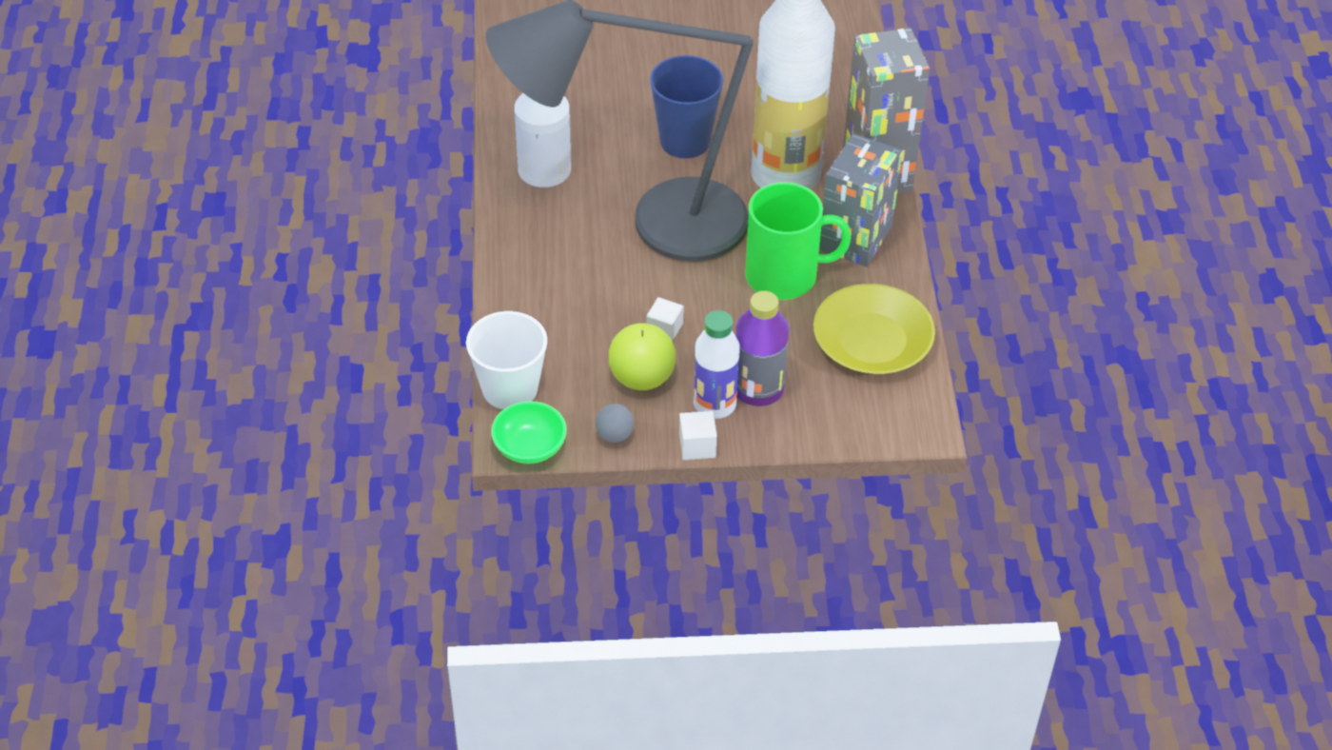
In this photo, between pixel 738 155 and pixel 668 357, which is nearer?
pixel 668 357

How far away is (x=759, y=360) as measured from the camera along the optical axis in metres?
2.306

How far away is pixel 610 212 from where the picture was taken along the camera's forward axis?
8.420ft

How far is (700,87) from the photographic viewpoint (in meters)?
2.625

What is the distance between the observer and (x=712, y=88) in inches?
102.80

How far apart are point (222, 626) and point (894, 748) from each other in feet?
4.950

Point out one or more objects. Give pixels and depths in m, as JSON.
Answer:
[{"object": "cup", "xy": [507, 357], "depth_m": 2.383}]

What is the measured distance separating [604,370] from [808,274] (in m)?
0.270

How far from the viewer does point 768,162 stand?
255.7cm

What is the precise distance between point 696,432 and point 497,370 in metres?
0.229

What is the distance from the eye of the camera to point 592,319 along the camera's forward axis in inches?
96.46

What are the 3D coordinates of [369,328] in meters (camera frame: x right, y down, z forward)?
(-0.523, -0.081, 3.686)

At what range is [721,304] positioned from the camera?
2469 mm

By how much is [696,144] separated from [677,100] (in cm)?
7.0

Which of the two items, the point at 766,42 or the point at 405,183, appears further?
the point at 405,183

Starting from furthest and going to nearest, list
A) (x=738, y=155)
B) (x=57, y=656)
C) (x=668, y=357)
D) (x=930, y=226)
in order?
(x=930, y=226) > (x=57, y=656) > (x=738, y=155) > (x=668, y=357)

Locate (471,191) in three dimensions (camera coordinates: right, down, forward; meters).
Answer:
(-0.365, -0.343, 3.915)

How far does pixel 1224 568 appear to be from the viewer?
336.8 centimetres
